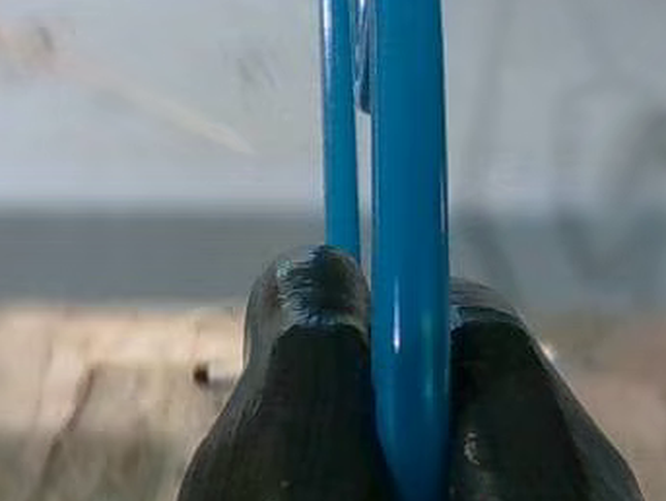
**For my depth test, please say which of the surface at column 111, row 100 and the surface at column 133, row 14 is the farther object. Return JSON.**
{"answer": "surface at column 133, row 14"}

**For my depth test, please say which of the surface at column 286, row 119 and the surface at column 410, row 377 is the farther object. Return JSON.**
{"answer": "surface at column 286, row 119"}

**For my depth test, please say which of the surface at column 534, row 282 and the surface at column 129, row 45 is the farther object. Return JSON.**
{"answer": "surface at column 129, row 45"}

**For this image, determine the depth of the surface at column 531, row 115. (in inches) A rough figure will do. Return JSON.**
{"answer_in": 11}

